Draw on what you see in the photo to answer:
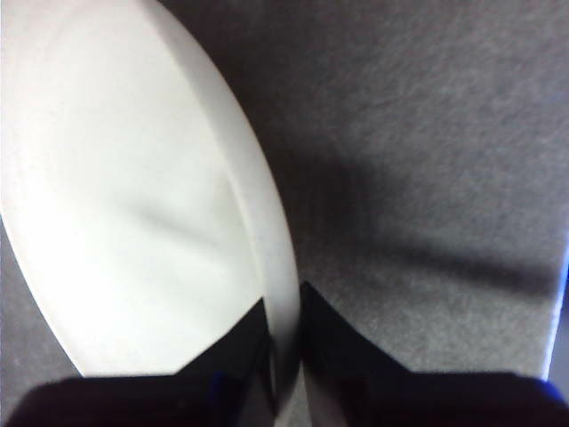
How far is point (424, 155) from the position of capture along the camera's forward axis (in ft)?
0.44

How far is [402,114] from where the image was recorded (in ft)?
0.44

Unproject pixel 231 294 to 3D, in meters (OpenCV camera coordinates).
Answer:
(-0.023, 0.031, 0.154)

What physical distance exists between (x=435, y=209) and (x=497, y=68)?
4.6 cm

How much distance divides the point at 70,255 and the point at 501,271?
200mm

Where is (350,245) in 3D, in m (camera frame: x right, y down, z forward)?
(0.022, 0.012, 0.151)

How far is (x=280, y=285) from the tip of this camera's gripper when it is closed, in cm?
3.0

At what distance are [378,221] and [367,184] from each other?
0.045 feet

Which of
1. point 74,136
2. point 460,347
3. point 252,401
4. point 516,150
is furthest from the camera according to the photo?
point 74,136

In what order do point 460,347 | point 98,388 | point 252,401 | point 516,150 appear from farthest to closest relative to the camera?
point 460,347 > point 516,150 > point 252,401 > point 98,388

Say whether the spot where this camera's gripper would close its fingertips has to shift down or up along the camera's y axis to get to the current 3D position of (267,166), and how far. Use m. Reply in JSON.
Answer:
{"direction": "up", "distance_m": 0.041}

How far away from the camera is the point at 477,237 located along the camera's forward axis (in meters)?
0.13

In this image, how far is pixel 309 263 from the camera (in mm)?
162

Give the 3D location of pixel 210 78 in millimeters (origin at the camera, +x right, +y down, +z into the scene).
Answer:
(-20, -33, 100)

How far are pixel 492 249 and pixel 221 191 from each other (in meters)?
0.09

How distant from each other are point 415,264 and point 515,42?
0.07m

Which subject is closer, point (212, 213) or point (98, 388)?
point (98, 388)

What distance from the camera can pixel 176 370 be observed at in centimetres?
18.2

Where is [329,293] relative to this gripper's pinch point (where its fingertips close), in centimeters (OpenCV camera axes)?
(1.4, 0.2, 3.7)

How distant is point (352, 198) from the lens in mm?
146

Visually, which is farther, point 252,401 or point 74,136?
point 74,136

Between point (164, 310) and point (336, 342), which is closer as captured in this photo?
point (336, 342)

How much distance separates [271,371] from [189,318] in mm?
85

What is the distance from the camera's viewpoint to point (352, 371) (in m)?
0.08

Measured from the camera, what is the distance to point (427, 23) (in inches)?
4.91

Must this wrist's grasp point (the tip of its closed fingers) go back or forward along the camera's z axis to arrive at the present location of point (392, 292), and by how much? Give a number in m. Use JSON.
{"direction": "forward", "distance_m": 0.026}

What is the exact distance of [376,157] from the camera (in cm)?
13.9
